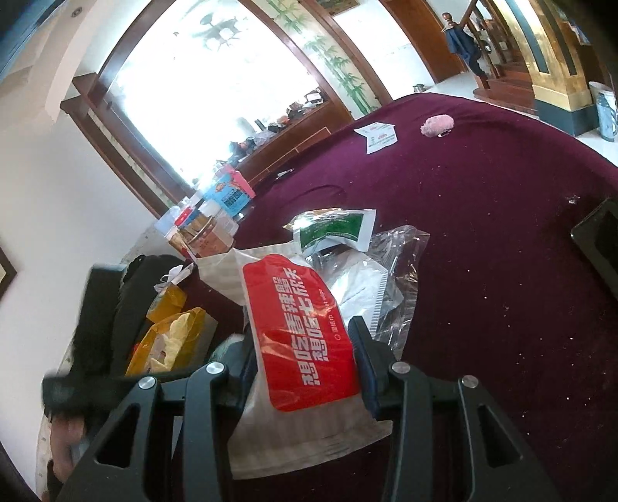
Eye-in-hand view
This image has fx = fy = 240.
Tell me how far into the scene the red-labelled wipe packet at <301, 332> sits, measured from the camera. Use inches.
3.7 in
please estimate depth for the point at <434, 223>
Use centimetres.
19.8 cm
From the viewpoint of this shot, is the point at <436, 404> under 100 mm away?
yes
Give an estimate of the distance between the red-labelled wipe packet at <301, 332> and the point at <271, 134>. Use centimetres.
129.7 cm
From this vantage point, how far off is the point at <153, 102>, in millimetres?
1176 mm
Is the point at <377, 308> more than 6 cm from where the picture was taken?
yes
